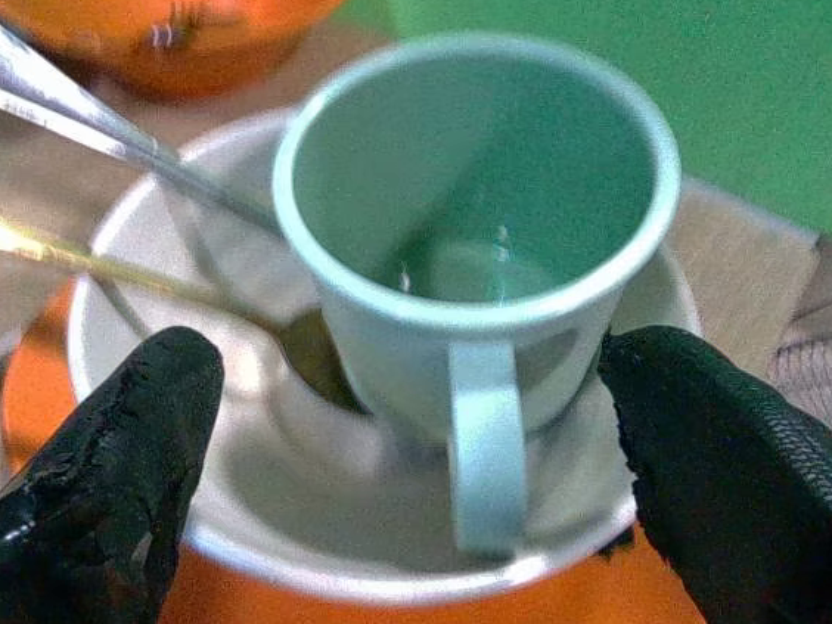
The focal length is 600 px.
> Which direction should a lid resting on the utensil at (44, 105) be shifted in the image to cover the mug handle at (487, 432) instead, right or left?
right
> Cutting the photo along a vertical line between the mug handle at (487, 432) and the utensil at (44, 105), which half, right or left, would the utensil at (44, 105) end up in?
left
